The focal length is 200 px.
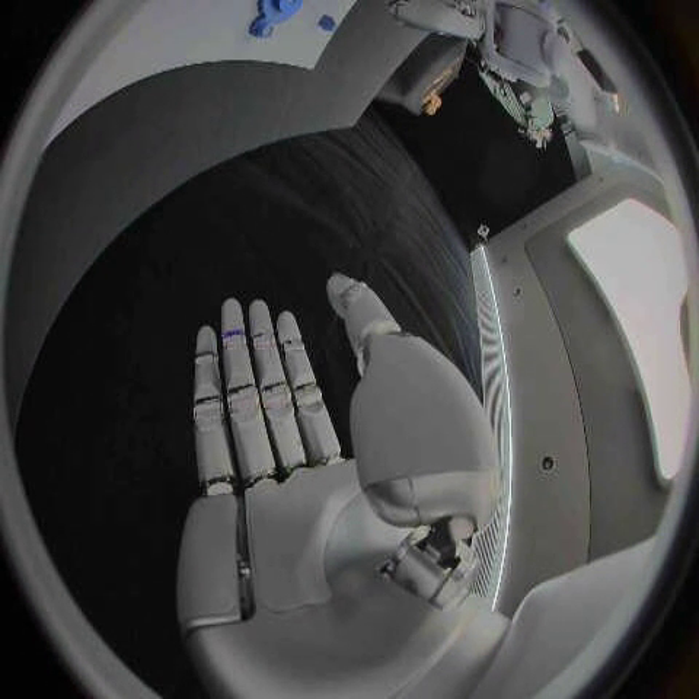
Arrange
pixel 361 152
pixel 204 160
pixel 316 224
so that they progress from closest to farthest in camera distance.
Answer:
pixel 204 160, pixel 316 224, pixel 361 152

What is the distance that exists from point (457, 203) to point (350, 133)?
1.812 meters

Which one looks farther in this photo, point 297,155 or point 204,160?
point 297,155

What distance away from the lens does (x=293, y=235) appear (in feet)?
2.157

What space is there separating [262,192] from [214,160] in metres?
0.481

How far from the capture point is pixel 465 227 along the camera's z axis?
2.327 m

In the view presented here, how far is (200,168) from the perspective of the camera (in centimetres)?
19.6

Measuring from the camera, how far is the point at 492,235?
2.200 metres

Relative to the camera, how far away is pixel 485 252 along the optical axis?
2333mm

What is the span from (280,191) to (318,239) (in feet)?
0.752

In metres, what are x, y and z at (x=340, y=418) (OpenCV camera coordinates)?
(-0.011, 0.167, 0.583)

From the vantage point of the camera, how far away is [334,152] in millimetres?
984

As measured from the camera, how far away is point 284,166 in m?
0.717

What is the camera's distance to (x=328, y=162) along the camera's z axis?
0.918 meters

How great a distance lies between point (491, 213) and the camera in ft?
6.627

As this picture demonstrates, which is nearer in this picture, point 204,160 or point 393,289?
point 204,160

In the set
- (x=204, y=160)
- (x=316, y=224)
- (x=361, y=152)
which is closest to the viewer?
(x=204, y=160)

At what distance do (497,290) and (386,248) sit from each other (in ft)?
6.444

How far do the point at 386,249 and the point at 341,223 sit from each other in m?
0.305

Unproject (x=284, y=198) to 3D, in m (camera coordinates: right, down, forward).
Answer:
(-0.233, -0.480, 0.673)

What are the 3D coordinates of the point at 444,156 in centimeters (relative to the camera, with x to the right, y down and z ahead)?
(127.7, -195.5, 183.0)

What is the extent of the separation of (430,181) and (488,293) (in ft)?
4.646
